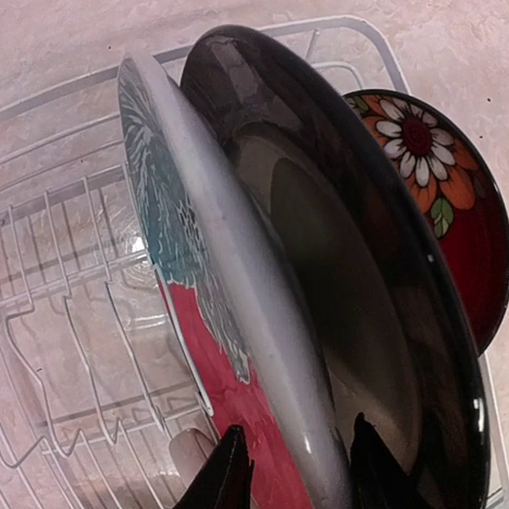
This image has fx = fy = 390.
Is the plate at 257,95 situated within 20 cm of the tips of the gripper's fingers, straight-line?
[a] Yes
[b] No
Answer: [a] Yes
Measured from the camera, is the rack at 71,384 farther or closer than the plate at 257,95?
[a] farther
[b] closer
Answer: [a] farther
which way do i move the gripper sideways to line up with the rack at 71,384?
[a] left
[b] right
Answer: [a] left
